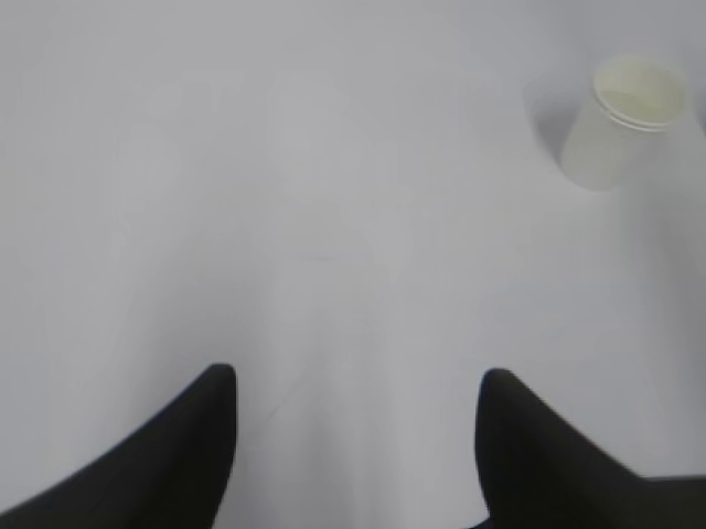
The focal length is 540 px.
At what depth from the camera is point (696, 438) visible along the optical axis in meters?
0.339

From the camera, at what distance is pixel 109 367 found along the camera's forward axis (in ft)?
1.085

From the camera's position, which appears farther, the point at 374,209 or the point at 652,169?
the point at 652,169

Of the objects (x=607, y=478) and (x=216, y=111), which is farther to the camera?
(x=216, y=111)

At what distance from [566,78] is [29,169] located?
1.529ft

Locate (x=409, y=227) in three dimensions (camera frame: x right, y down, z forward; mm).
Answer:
(43, -14, 408)

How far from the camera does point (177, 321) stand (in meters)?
0.351

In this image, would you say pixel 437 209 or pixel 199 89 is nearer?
pixel 437 209

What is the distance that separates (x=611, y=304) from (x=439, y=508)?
189 mm

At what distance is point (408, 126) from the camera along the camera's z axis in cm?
46.6

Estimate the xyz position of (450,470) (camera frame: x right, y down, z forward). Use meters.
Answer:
(0.056, 0.129, 0.315)

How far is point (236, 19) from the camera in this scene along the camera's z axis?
1.721ft

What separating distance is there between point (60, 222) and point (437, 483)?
304mm

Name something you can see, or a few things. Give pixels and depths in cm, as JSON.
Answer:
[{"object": "cup", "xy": [620, 122], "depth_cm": 38.6}]

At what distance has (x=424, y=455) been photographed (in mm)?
319

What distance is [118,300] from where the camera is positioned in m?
0.355

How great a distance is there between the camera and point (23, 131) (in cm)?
42.6

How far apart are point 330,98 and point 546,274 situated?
0.234m
